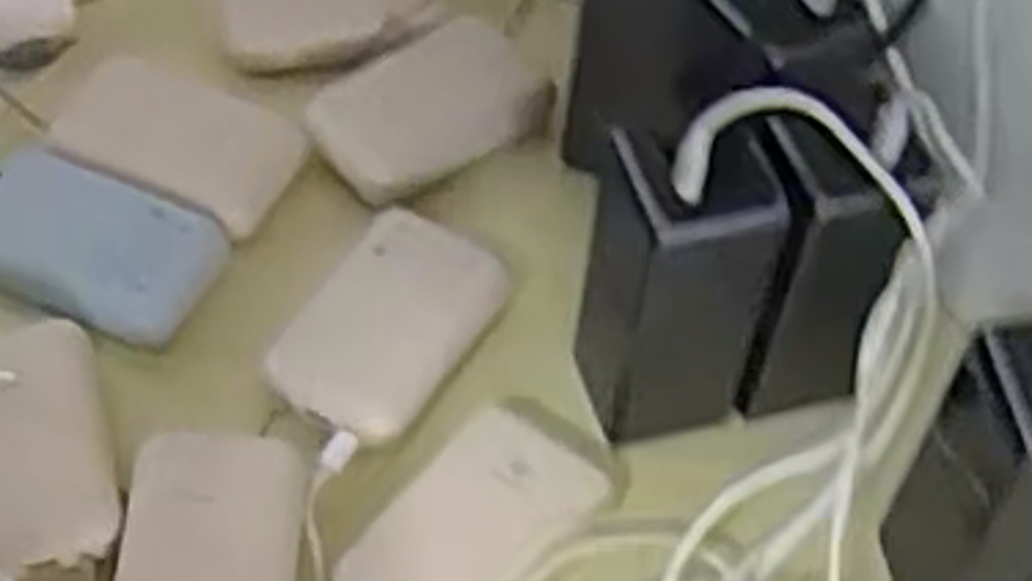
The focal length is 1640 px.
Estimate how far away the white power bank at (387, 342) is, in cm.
65.6
